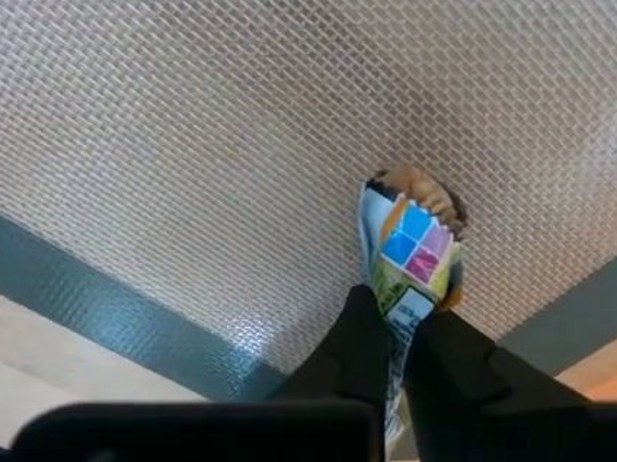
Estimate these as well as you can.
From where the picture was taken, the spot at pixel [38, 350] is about 14.6 centimetres away.
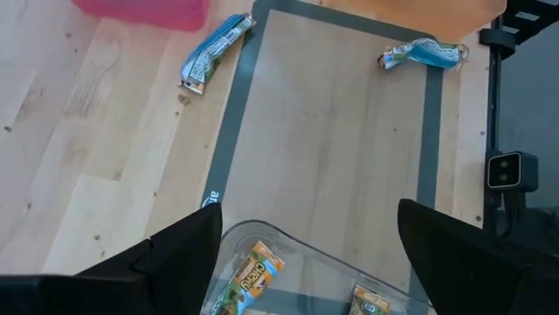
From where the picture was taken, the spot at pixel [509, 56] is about 45.6 centimetres away.
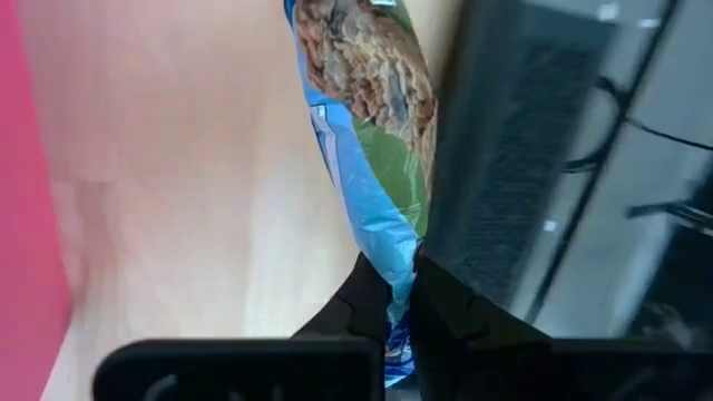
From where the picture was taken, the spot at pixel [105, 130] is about 11.5 centimetres away.
